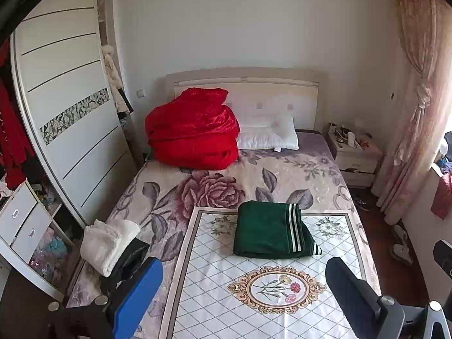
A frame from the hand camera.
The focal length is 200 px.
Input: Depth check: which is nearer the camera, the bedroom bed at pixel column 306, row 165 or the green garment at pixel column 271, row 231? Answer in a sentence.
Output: Out of the bedroom bed at pixel column 306, row 165 and the green garment at pixel column 271, row 231, closest to the camera is the green garment.
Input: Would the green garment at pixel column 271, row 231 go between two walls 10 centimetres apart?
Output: nope
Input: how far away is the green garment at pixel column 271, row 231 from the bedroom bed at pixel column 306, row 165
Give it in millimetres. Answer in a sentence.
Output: The direct distance between the bedroom bed at pixel column 306, row 165 and the green garment at pixel column 271, row 231 works out to 729 millimetres.
